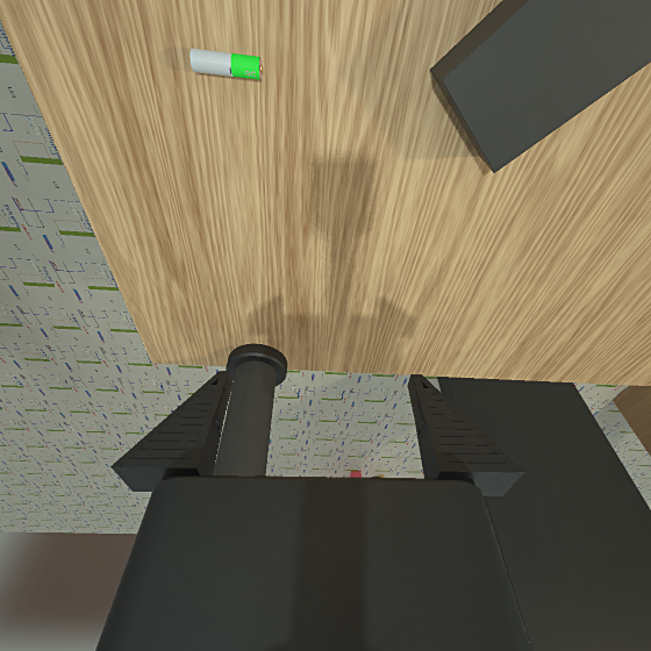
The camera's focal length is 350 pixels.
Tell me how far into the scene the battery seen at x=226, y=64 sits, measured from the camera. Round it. Somewhere near 25 centimeters.
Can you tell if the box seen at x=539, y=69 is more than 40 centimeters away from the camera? no
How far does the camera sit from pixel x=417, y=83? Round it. Roughly 28 centimeters.
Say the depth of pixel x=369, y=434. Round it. 212 centimeters or so.
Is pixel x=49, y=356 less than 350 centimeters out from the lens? yes
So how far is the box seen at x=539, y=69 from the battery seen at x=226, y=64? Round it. roughly 22 centimeters
